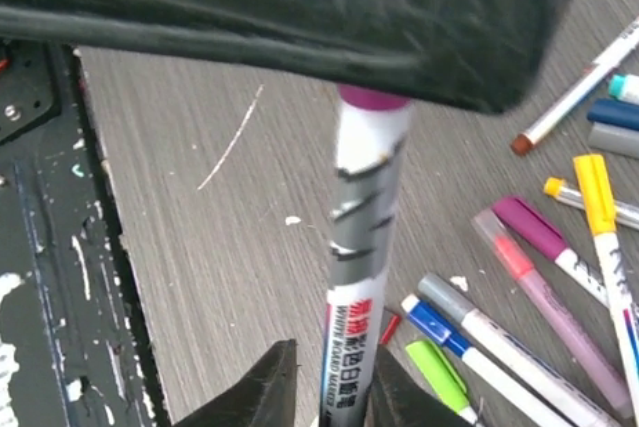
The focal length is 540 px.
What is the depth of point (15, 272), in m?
0.39
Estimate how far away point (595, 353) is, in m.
0.25
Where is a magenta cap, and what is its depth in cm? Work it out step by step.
Pixel: (523, 220)
Edges: (500, 200), (561, 251)
Apparent size = √((561 - 500)² + (251 - 200)²) = 80 px
Physical size ≈ 3.9 cm
Depth = focal length · physical size / apparent size = 540 · 3.9 / 80 = 26.3 cm
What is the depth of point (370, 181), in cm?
7.9
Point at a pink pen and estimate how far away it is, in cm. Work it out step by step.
Pixel: (486, 221)
Edges: (479, 213), (633, 413)
Apparent size = √((633 - 479)² + (413 - 213)²) = 252 px
Physical size ≈ 11.9 cm
Depth = focal length · physical size / apparent size = 540 · 11.9 / 252 = 25.5 cm
